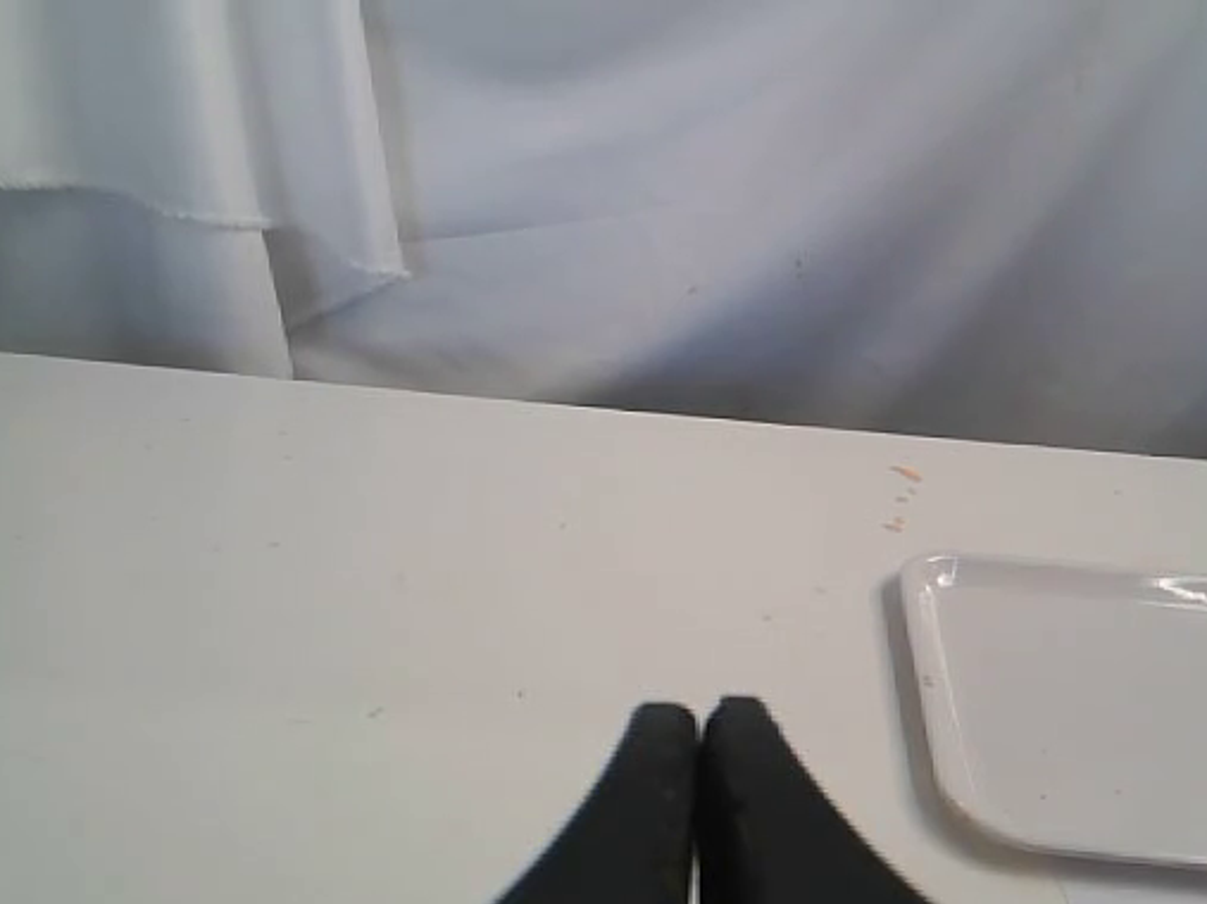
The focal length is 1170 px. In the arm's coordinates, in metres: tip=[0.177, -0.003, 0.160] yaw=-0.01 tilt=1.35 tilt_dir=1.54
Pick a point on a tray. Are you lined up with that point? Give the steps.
Tray: at (946, 762)
Spot straight below the gripper: below the image
Offset right in the image ~ 0.111 m
Offset up in the image ~ 0.233 m
Image right, in the arm's axes = (cos(yaw), sin(yaw)) = (cos(-0.01), sin(-0.01)) = (1.000, -0.010)
Image up, in the arm's axes = (-sin(yaw), cos(yaw)) = (0.010, 1.000)
Move = offset right * image right + offset up * image up = 0.111 * (1.000, -0.010) + 0.233 * (0.010, 1.000) = (0.113, 0.232) m
Goal = tip + move = (0.177, -0.003) + (0.113, 0.232) = (0.290, 0.229) m
Distance to move = sqrt(0.113**2 + 0.232**2) = 0.258 m
Lined up (within 0.02 m)? 0.258 >= 0.02, so no
